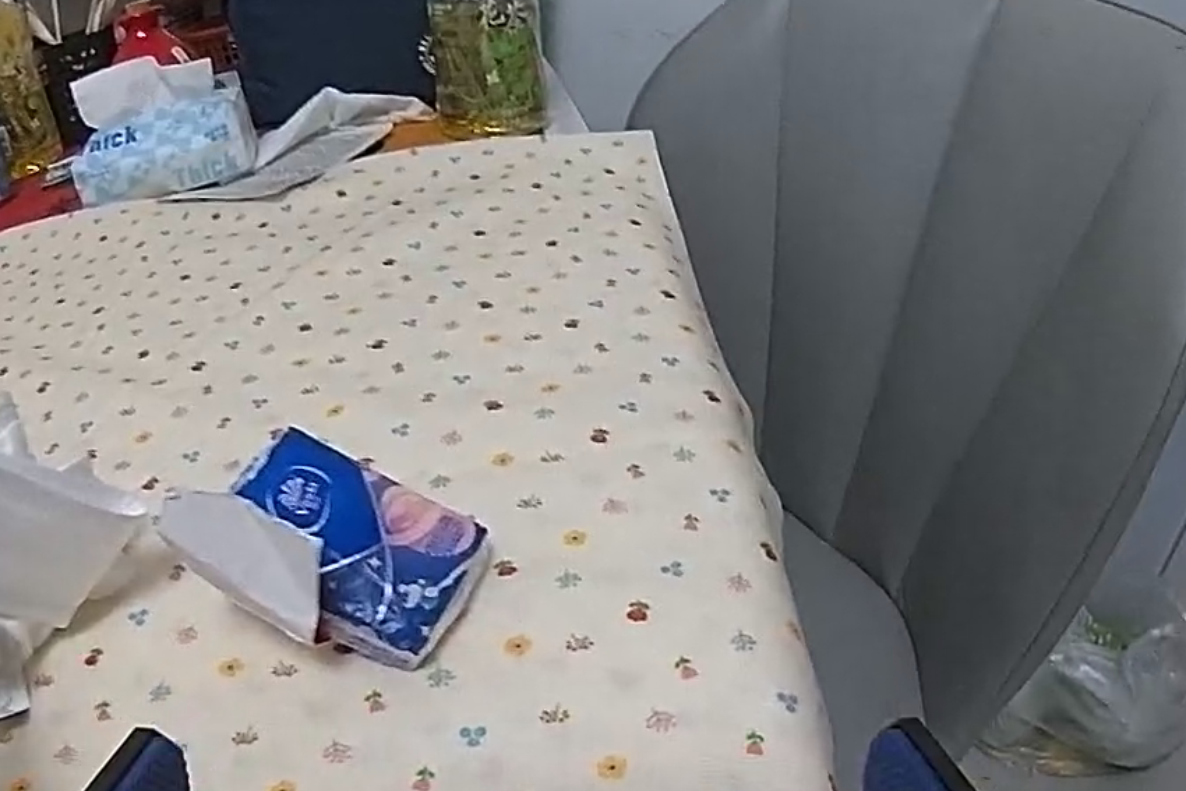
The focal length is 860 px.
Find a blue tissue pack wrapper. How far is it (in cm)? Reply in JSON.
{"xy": [401, 562], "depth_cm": 24.7}
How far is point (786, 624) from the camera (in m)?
0.254
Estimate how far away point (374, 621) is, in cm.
23.7
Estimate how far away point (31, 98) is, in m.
0.723
